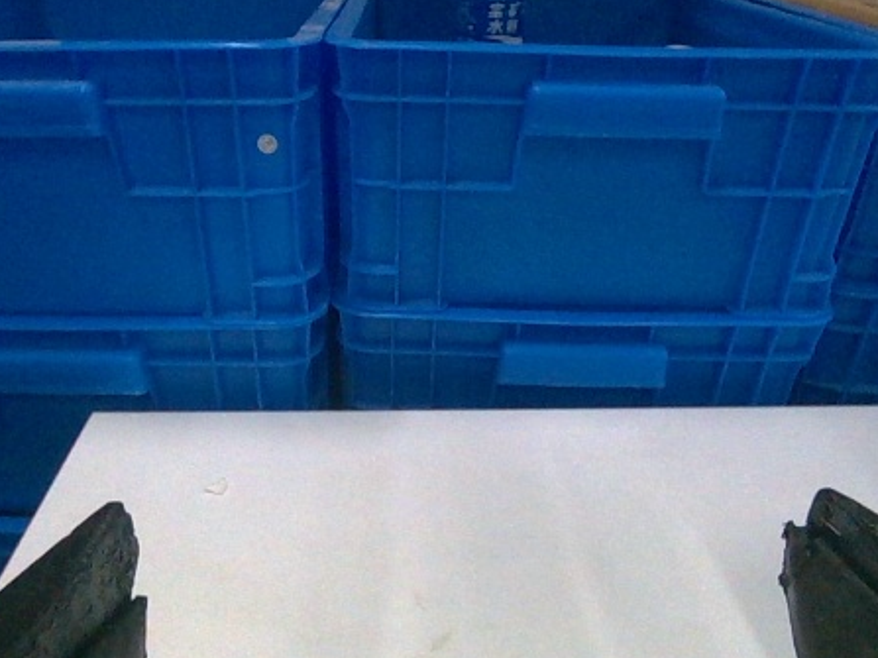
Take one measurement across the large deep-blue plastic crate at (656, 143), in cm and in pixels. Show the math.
Real size ≈ 30.2 cm
Edge pixels: (339, 140), (868, 145)
Size in the image = √((868 - 339)² + (145 - 140)²) = 529 px
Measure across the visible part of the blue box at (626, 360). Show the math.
Real size ≈ 30.3 cm
Edge pixels: (342, 357), (803, 363)
Size in the image = √((803 - 342)² + (363 - 357)²) = 461 px
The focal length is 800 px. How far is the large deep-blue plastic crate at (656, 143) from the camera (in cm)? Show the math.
Depth = focal length · real size / size in the image = 800 · 30.2 / 529 = 45.7 cm
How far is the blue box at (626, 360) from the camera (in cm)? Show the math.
Depth = focal length · real size / size in the image = 800 · 30.3 / 461 = 52.6 cm
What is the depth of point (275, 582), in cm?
37.7
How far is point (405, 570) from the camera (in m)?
0.385
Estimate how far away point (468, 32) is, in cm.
73.9
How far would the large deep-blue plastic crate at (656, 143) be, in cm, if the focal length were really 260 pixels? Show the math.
Depth = focal length · real size / size in the image = 260 · 30.2 / 529 = 14.8 cm
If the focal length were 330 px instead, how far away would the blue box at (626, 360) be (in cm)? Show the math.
Depth = focal length · real size / size in the image = 330 · 30.3 / 461 = 21.7 cm
